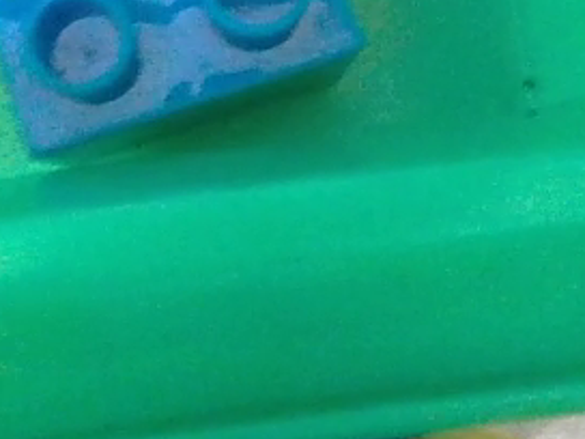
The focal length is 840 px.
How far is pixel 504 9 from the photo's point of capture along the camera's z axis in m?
0.09

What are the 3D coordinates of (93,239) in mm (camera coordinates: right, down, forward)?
(-11, 1, 47)

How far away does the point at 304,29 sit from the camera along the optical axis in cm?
7.2

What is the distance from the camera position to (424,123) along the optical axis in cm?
9.4

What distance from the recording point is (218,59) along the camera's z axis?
72 mm

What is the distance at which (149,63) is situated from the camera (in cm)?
7.2

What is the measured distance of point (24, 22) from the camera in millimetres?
70

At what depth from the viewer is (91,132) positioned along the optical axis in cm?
7.1

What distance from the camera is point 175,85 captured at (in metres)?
0.07

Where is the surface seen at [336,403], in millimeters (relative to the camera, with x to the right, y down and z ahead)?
(3, 12, 56)

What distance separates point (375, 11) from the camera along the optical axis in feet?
0.31

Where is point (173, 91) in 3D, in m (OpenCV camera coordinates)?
(-0.010, -0.011, 0.072)
